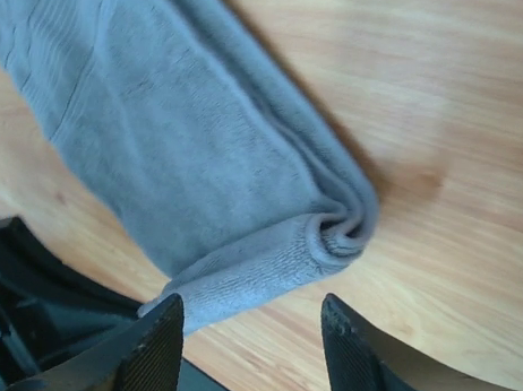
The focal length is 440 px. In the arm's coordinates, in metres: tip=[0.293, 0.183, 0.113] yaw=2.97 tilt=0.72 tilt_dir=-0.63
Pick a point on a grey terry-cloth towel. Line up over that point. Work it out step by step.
Grey terry-cloth towel: at (146, 84)
Where the gripper would land: (370, 206)
Gap right in the picture ≈ -0.138 m
Gap up in the picture ≈ 0.039 m
Picture right, in the arm's axes = (cos(yaw), sin(yaw)) = (cos(2.97), sin(2.97)) = (-0.985, 0.171)
Picture up, in the arm's axes = (-sin(yaw), cos(yaw)) = (-0.171, -0.985)
Move = gap right × picture right + gap up × picture up = -0.138 × (-0.985, 0.171) + 0.039 × (-0.171, -0.985) = (0.129, -0.062) m
Goal = tip + move = (0.293, 0.183) + (0.129, -0.062) = (0.422, 0.121) m
Distance to move = √(0.129² + (-0.062)²) = 0.143 m
Lined up before moving (within 0.02 m)? 0.143 ≥ 0.02, so no
